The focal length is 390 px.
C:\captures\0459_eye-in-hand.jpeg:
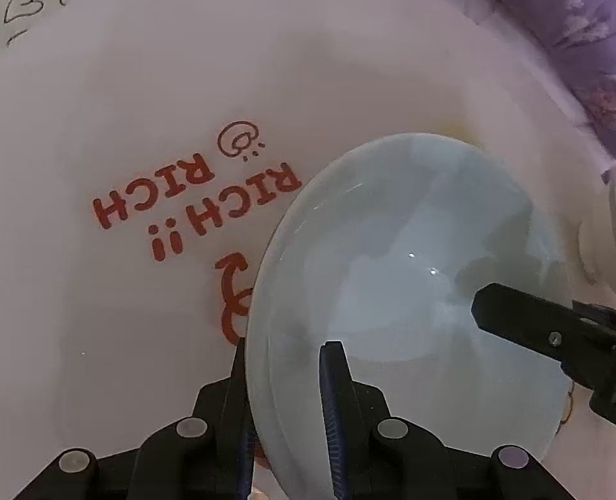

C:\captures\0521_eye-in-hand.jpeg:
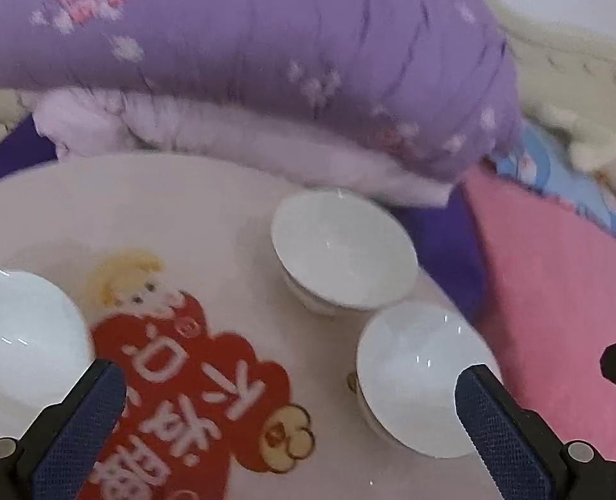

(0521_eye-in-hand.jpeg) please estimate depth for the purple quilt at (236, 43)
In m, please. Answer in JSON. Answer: {"estimate_m": 0.468}
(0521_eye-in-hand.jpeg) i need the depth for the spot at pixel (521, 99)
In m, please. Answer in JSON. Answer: {"estimate_m": 1.087}
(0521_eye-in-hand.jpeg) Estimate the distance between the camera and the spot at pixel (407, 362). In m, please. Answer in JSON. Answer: {"estimate_m": 0.281}
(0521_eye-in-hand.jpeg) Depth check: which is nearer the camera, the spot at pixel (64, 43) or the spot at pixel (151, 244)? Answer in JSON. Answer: {"estimate": "spot at pixel (151, 244)"}
